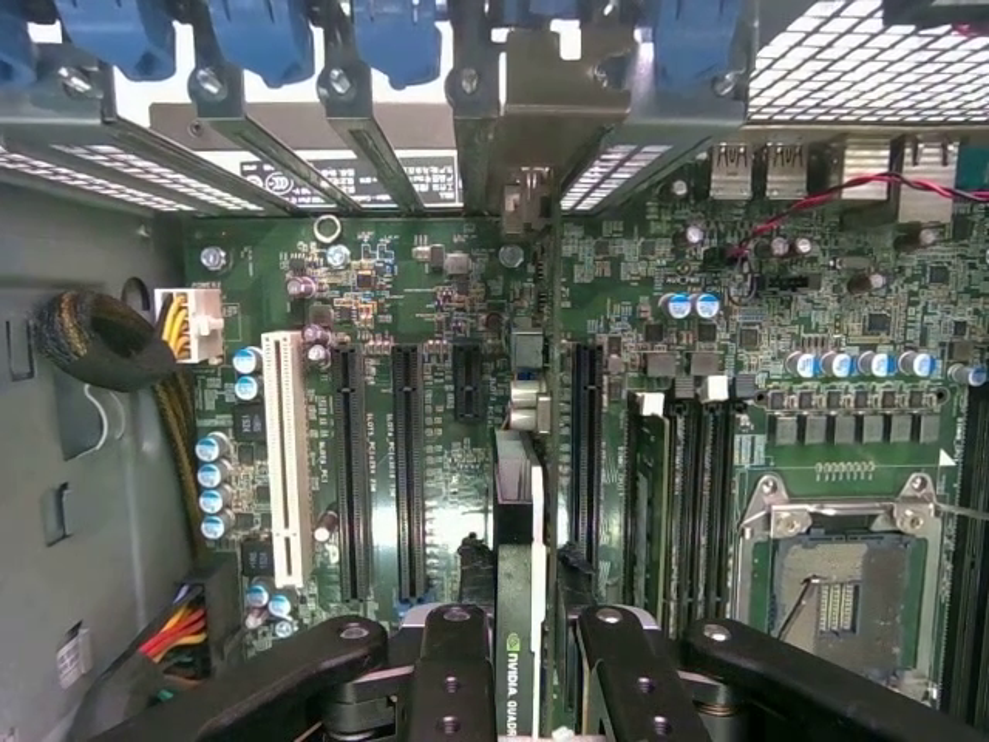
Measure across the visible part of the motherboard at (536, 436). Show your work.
Actual span ≈ 27.4 cm
Opposite edges: (197, 422), (961, 454)
Span in pixels = √((961 − 197)² + (454 − 422)²) = 765 px
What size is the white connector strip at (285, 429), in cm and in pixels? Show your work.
Actual span ≈ 8.6 cm
Opposite edges: (280, 331), (295, 586)
Span in pixels = √((295 − 280)² + (586 − 331)²) = 255 px
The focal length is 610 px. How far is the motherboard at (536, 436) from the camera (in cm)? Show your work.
Depth = focal length × actual span / span in pixels = 610 × 27.4 / 765 = 21.8 cm
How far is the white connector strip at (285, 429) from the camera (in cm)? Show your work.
Depth = focal length × actual span / span in pixels = 610 × 8.6 / 255 = 20.6 cm
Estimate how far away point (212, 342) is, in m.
0.197
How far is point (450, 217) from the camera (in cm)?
20.4
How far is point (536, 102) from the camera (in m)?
0.098
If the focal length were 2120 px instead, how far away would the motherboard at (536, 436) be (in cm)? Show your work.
Depth = focal length × actual span / span in pixels = 2120 × 27.4 / 765 = 75.9 cm
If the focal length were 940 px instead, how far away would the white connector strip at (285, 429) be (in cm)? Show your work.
Depth = focal length × actual span / span in pixels = 940 × 8.6 / 255 = 31.7 cm
